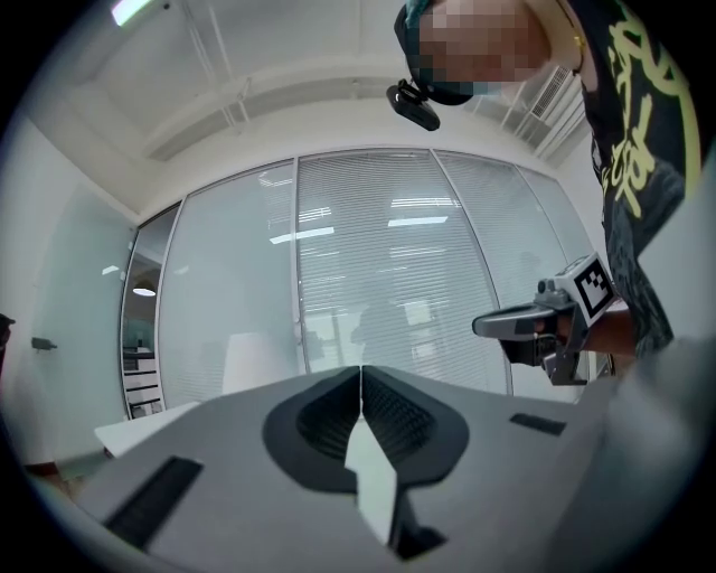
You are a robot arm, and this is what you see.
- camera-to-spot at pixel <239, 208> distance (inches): 30.9
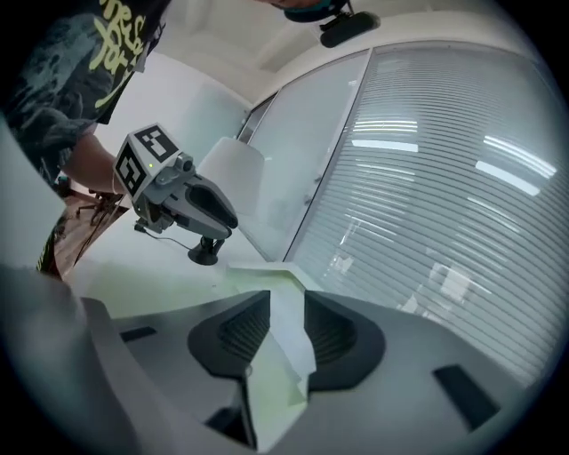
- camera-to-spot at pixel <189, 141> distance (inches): 47.3
